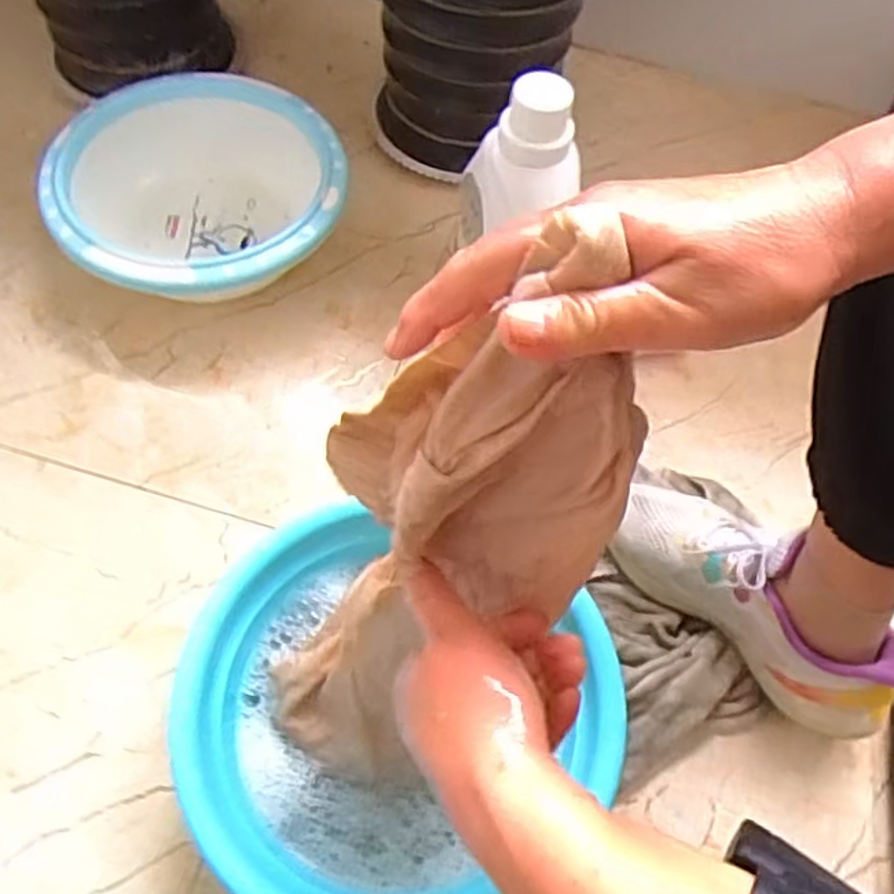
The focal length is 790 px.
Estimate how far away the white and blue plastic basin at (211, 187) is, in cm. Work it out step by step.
Opposite edges: (35, 189), (347, 189)
True span ~ 32.6 cm
Apparent span = 347 - 35 = 312 px
Distance = focal length * true span / apparent span = 790 * 32.6 / 312 = 82.5 cm
